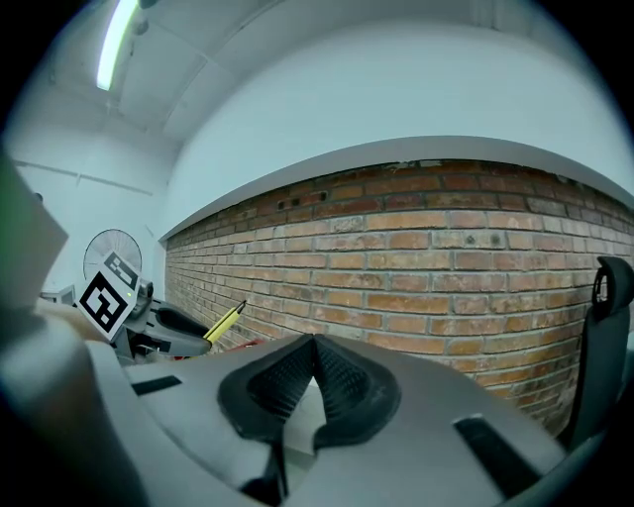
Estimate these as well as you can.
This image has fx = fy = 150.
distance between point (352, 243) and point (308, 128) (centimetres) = 37.6
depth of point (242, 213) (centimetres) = 70.8
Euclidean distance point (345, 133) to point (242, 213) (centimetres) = 61.0
